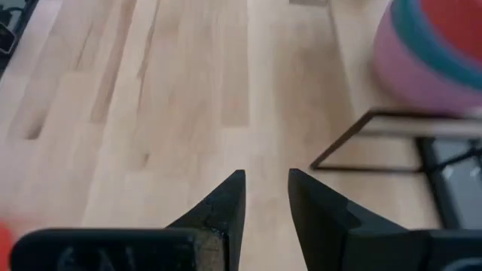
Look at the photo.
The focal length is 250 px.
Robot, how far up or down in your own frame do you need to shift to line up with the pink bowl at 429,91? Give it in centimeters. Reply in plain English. Shift 2 cm up to line up.
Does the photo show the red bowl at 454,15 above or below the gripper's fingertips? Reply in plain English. In the photo, the red bowl at 454,15 is above the gripper's fingertips.
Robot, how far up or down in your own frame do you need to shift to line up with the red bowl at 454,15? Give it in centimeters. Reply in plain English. Shift 8 cm up to line up.
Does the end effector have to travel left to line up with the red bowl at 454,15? No.
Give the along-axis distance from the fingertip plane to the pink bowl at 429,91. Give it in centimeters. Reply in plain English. Something like 13 cm.
